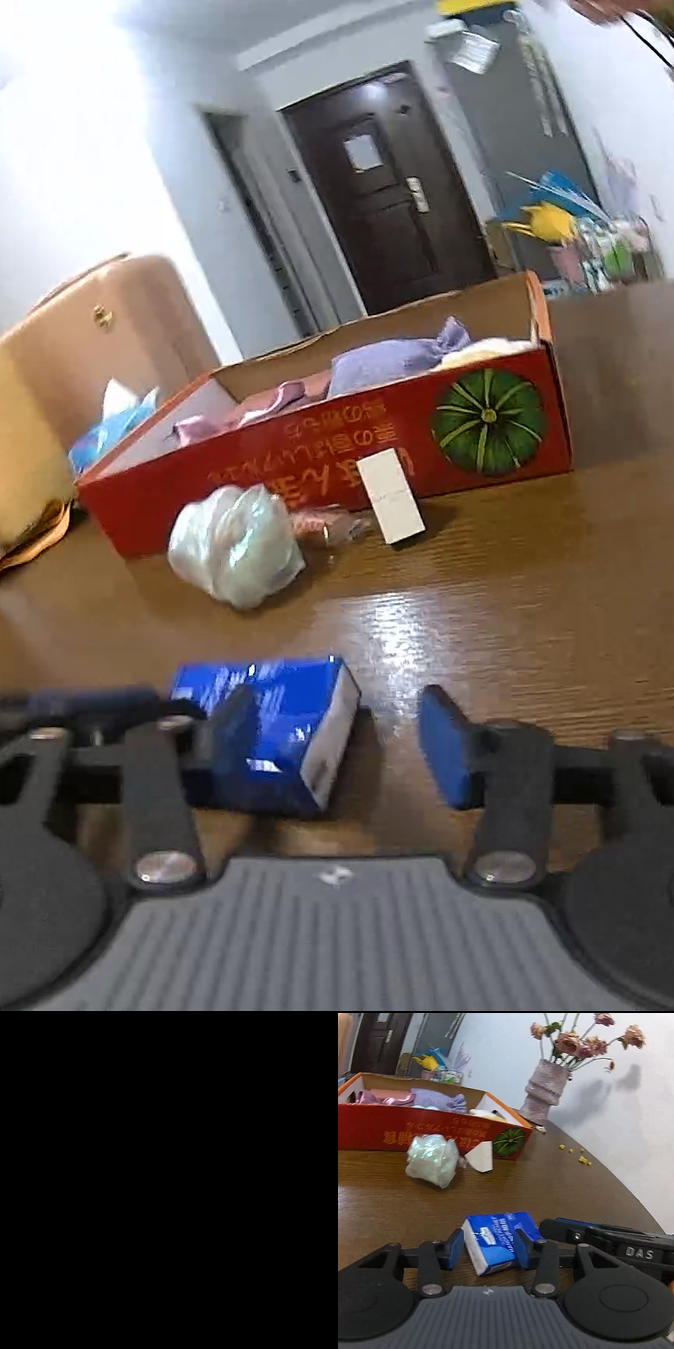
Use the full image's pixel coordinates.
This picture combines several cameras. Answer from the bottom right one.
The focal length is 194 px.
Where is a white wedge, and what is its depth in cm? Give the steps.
Location: (481, 1158)
Opposite edges: (478, 1144), (479, 1171)
Apparent size = √((479 - 478)² + (1171 - 1144)²) = 27 px
Real size ≈ 4.1 cm
Distance from the camera = focal length × real size / apparent size = 194 × 4.1 / 27 = 29.5 cm
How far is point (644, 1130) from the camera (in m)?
0.483
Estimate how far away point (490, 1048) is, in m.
1.391
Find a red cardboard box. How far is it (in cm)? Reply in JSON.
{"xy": [430, 1122], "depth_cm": 24.1}
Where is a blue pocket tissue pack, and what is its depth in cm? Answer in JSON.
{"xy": [498, 1240], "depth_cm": 16.3}
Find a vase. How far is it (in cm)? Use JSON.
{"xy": [542, 1096], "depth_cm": 60.2}
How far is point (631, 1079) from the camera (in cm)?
48.6
